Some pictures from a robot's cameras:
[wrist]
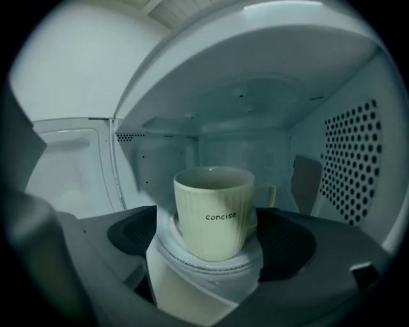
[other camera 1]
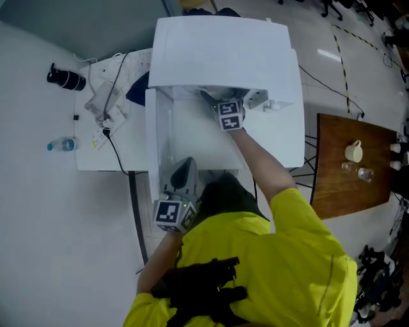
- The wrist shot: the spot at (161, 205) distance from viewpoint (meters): 0.22
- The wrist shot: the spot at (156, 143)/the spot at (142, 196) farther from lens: spot at (156, 143)
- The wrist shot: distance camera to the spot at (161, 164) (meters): 0.24
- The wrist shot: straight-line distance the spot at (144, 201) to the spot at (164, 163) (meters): 0.11
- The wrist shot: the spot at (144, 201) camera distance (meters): 0.19
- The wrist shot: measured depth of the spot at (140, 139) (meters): 0.19
